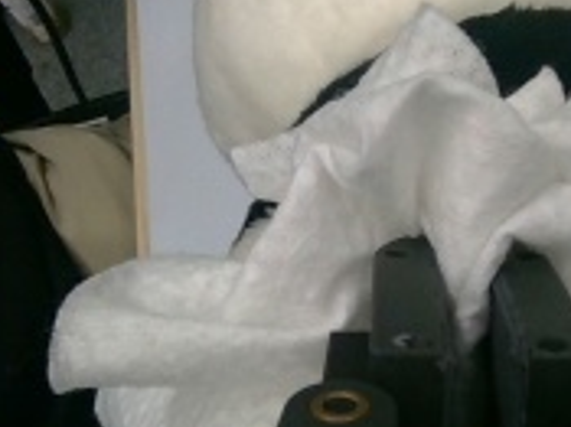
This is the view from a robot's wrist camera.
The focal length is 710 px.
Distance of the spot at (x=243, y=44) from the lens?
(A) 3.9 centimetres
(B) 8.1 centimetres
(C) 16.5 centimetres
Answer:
C
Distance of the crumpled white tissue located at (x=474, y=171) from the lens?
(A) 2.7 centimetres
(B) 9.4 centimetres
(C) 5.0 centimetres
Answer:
B
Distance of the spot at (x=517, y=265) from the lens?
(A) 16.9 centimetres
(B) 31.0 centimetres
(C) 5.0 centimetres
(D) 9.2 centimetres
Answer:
D
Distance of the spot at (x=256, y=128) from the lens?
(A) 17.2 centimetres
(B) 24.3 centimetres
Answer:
A
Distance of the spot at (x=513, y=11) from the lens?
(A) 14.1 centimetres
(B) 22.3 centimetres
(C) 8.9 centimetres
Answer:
A
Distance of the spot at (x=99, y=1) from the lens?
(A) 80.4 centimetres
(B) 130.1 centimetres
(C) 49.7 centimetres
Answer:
B
